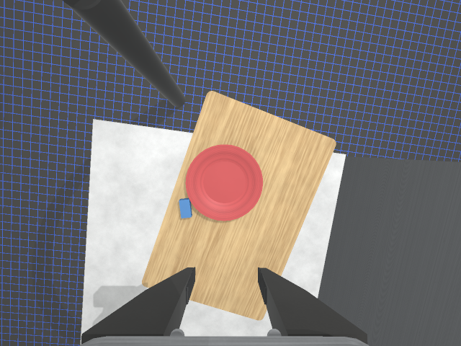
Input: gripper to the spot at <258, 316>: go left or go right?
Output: right
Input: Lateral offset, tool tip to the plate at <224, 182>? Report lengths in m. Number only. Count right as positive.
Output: -0.007
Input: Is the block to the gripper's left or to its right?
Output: left
